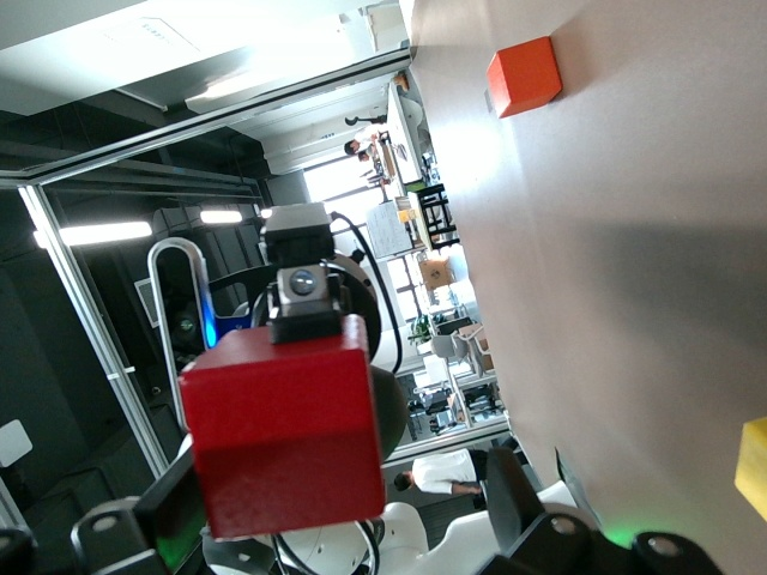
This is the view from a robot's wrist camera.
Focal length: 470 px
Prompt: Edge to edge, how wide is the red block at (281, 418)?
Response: 0.050 m

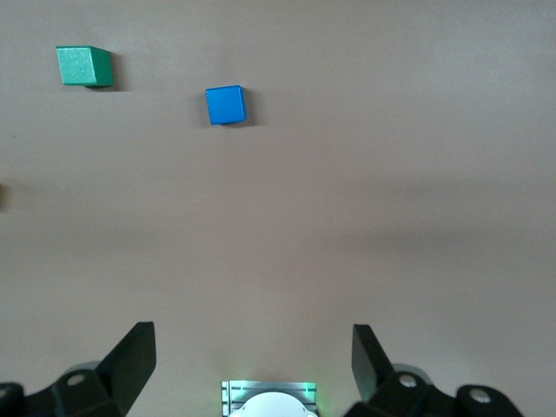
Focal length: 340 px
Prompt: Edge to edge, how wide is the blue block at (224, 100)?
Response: 0.052 m

